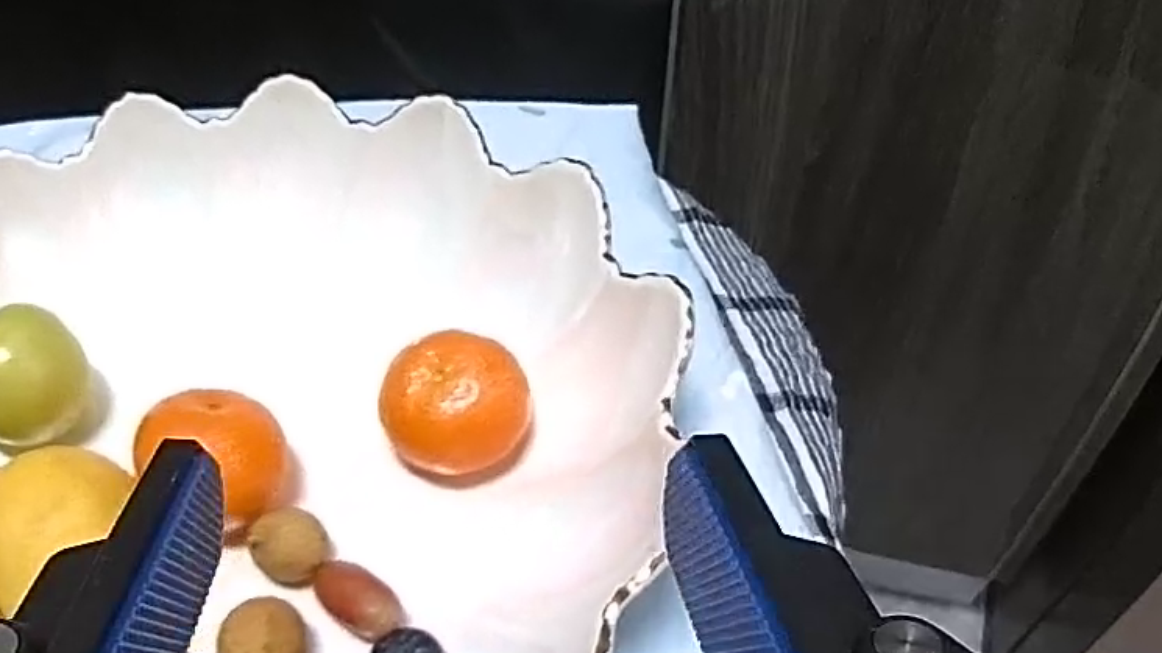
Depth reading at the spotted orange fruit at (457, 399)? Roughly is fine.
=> ~28 cm.
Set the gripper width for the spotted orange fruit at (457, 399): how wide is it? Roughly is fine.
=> ~4 cm.
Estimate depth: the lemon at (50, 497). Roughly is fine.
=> ~23 cm.
